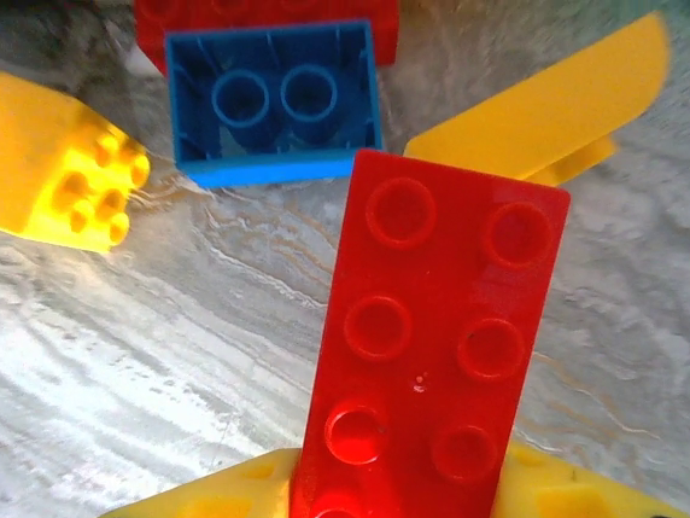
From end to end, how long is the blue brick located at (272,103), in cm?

4.8 centimeters end to end.

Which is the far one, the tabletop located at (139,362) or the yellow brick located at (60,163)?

The tabletop, by depth.

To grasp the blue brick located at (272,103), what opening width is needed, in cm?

Looks like 3.4 centimeters.

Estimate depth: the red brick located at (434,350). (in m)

It's about 0.072 meters away.

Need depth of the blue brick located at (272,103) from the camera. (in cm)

Roughly 11.1 centimeters from the viewpoint.

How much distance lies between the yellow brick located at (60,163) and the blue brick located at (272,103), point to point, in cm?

Approximately 4.8 centimeters.

